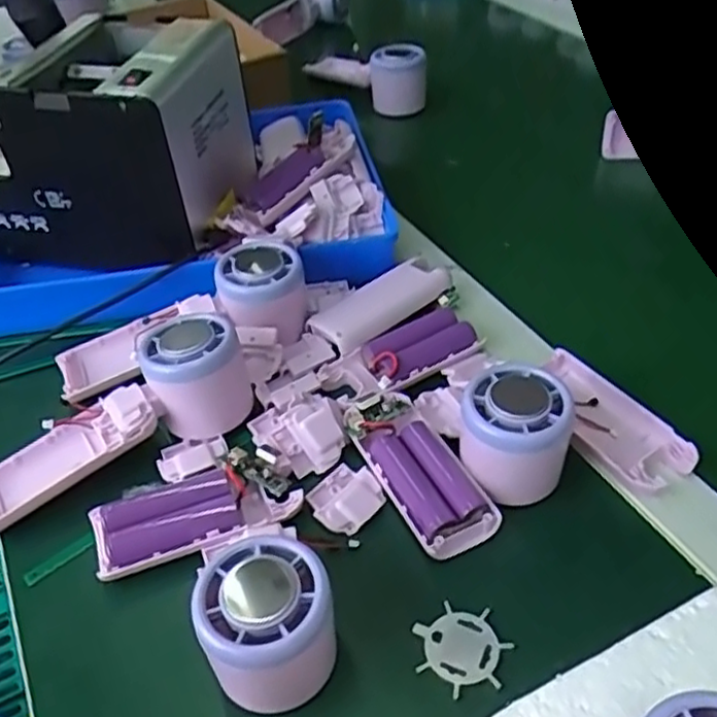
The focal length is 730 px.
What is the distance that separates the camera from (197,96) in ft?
1.52

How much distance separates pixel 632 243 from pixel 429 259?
284mm

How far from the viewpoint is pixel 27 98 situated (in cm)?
43.4

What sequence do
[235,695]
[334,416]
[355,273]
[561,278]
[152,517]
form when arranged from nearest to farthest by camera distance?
1. [235,695]
2. [152,517]
3. [334,416]
4. [355,273]
5. [561,278]

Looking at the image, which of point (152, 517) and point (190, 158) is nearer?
point (152, 517)

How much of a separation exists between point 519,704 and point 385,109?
58.5cm

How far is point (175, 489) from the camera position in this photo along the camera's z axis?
0.38 metres

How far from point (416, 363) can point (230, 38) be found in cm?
26.5

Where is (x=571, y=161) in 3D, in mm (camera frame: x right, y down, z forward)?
(189, -175, 646)

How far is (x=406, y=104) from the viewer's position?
2.405 feet

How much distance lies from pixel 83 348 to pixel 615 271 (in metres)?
0.50

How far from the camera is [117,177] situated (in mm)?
482

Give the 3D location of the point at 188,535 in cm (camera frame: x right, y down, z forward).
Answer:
(-8.4, 8.7, 35.9)

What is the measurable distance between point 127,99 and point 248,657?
33.1 centimetres

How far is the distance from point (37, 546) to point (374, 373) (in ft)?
0.69

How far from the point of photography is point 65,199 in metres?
0.49

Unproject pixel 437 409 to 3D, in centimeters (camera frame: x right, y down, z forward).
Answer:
(4.6, 3.0, 42.6)

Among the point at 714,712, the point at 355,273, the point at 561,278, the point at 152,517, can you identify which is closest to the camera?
the point at 714,712

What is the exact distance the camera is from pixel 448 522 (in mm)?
354

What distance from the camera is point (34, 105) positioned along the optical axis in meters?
0.44

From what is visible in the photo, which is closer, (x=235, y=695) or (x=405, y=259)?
(x=235, y=695)

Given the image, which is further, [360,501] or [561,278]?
[561,278]

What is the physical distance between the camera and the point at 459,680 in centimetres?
31.4
